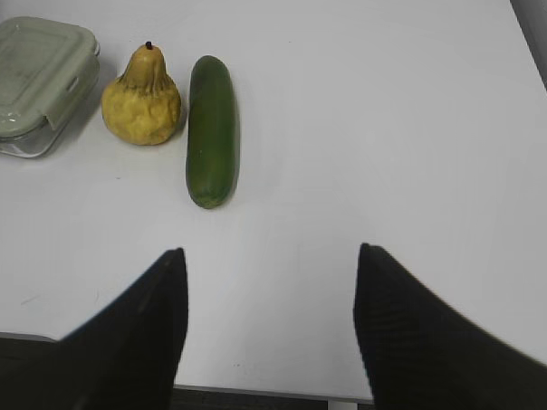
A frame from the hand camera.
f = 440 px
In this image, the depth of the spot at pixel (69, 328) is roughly 34.3 cm.
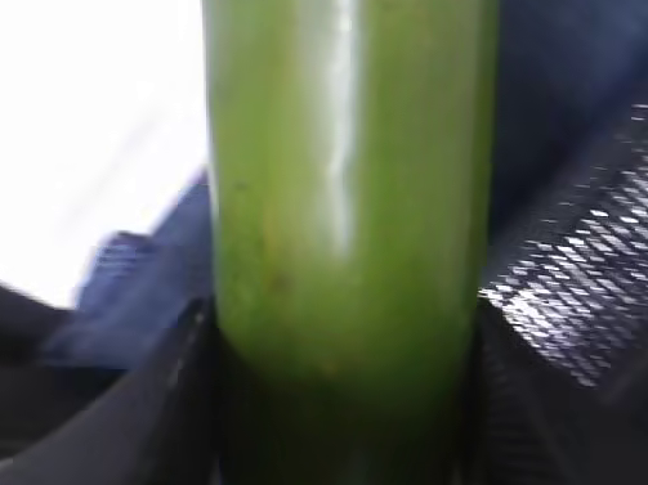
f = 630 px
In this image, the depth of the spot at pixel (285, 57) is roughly 8.3 cm.
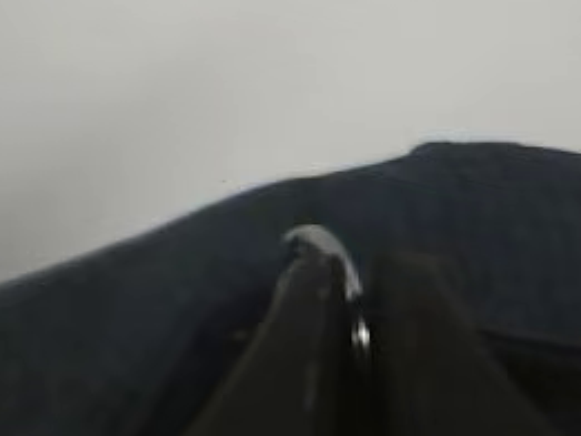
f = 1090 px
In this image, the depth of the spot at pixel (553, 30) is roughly 51.8 cm.
